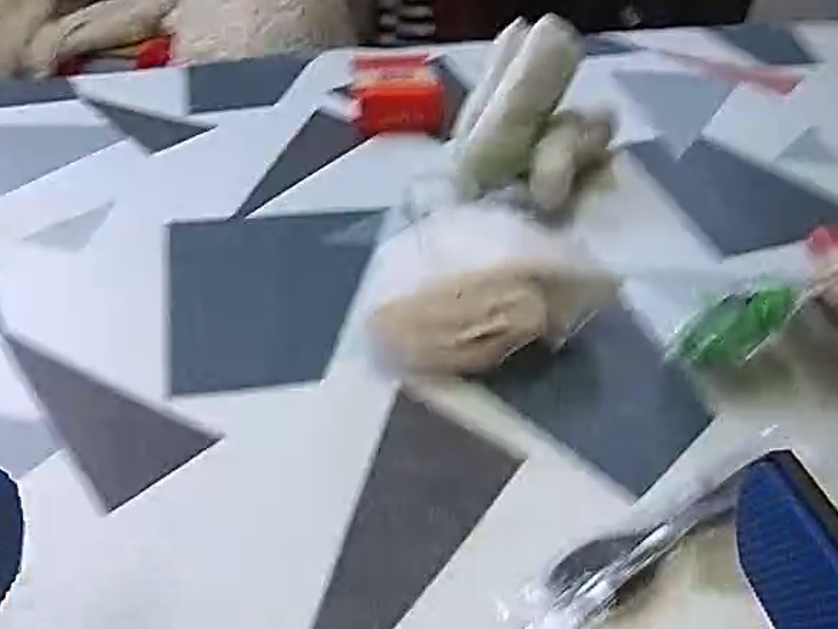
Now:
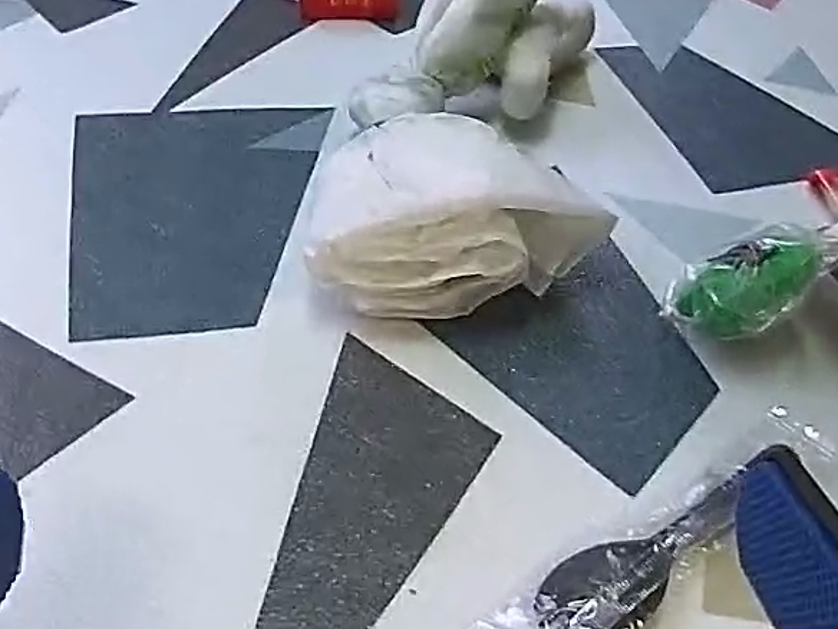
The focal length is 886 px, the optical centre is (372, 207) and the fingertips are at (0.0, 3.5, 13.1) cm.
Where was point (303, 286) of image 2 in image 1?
[364, 348]
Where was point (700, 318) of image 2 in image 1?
[696, 355]
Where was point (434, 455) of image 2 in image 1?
[470, 474]
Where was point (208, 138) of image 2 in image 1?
[283, 236]
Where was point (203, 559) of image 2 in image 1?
[274, 559]
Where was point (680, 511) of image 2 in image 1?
[674, 508]
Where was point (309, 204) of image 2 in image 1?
[367, 282]
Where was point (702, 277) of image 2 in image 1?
[699, 322]
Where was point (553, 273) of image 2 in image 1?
[570, 327]
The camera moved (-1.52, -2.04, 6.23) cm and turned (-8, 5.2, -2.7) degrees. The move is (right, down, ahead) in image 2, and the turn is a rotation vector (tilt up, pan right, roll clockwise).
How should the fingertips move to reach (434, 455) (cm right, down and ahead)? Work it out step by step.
Same point in image 1: (470, 474)
Lens distortion: small
Corrected for the turn = (470, 474) rotated by (8, -5.2, 2.7) degrees = (378, 345)
Parallax in y = 345 - 455 = -110 px
Pixels from centre = 345 - 207 = 138 px
Depth = (focal length · move down - pixels from centre · move ahead) / parallax = (886 · (-2.04) - 138 · 6.23) / (-110) = (-1807.44 - 859.74) / (-110) = -2667.18 / (-110) = 24.2 cm
Right of the camera ≈ 1.7 cm
Down from the camera ≈ 7.0 cm
From the fingertips = (right, down, depth) - fingertips = (1.7, 7.0, 24.2) - (0.0, 3.5, 13.1) = (1.7, 3.5, 11.1) cm
Would closing now pinch that exact spot? no
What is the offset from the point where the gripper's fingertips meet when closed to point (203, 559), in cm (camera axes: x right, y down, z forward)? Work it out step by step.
Same point in image 1: (274, 559)
Lens distortion: noticeable, but triangulation still works here
Corrected for the turn = (274, 559) rotated by (8, -5.2, 2.7) degrees = (184, 420)
Parallax in y = 420 - 559 = -139 px
Pixels from centre = 420 - 207 = 213 px
Depth = (focal length · move down - pixels from centre · move ahead) / parallax = (886 · (-2.04) - 213 · 6.23) / (-139) = (-1807.44 - 1326.99) / (-139) = -3134.43 / (-139) = 22.5 cm
Right of the camera ≈ -4.6 cm
Down from the camera ≈ 9.6 cm
From the fingertips = (right, down, depth) - fingertips = (-4.6, 9.6, 22.5) - (0.0, 3.5, 13.1) = (-4.6, 6.1, 9.4) cm
Would closing now pinch that exact spot? no
